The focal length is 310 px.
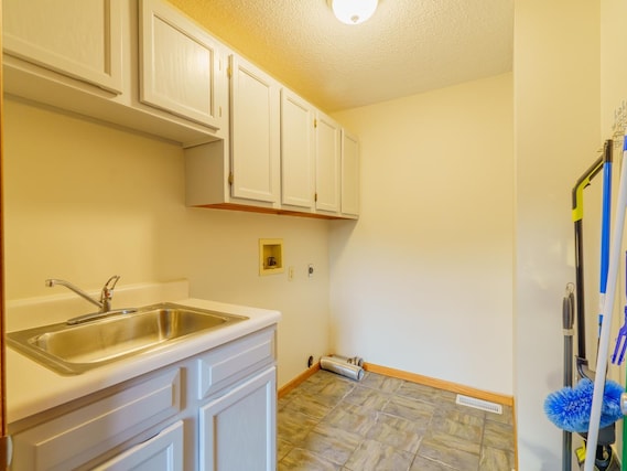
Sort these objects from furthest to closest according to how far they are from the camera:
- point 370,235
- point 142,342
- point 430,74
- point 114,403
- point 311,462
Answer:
point 370,235
point 430,74
point 311,462
point 142,342
point 114,403

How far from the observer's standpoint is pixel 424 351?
2670 mm

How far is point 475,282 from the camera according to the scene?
2.49 meters

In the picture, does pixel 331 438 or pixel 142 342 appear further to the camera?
pixel 331 438

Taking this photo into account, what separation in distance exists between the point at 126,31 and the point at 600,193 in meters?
2.07

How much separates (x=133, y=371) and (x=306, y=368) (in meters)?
2.11

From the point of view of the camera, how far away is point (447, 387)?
2567 mm

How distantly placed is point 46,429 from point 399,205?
2575 millimetres

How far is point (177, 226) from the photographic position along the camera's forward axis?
1.70 m

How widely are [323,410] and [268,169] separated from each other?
1.73 meters

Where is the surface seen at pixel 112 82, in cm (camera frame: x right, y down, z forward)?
(-72, -55, 108)

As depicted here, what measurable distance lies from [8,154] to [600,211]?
239 centimetres

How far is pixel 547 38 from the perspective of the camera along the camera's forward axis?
4.91 feet

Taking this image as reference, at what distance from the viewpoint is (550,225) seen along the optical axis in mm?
1503

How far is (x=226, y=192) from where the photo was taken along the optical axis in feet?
5.13

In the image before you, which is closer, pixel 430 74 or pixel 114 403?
pixel 114 403

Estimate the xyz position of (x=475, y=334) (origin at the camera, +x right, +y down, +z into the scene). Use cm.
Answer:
(127, 78, 250)

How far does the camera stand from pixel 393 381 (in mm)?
2706

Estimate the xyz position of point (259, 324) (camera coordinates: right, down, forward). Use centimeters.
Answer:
(-23, 38, 129)

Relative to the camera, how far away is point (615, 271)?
0.89 metres

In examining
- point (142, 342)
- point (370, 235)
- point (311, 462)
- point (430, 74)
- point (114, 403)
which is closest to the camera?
point (114, 403)

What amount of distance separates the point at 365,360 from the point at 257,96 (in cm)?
242

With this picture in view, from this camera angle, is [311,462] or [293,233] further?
[293,233]
